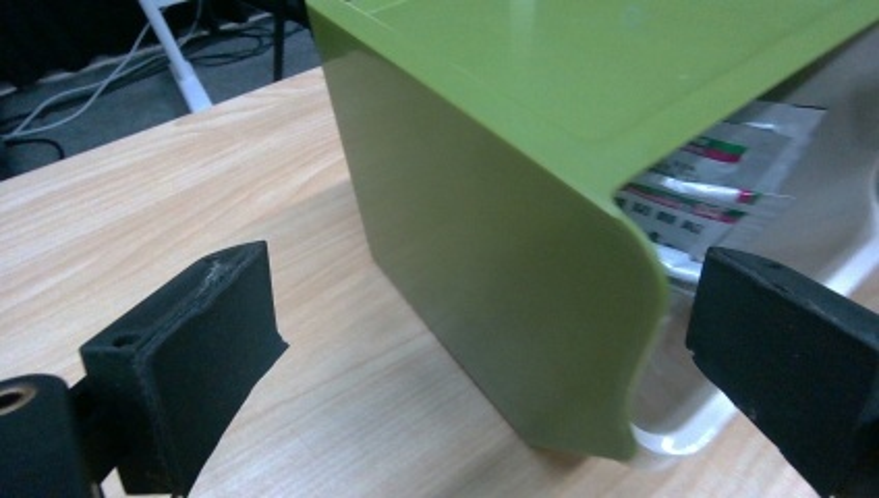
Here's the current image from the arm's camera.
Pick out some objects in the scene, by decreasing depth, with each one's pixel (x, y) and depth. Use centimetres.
white metal pole: [189, 86]; 152.8 cm
green plastic storage bin: [488, 144]; 9.5 cm

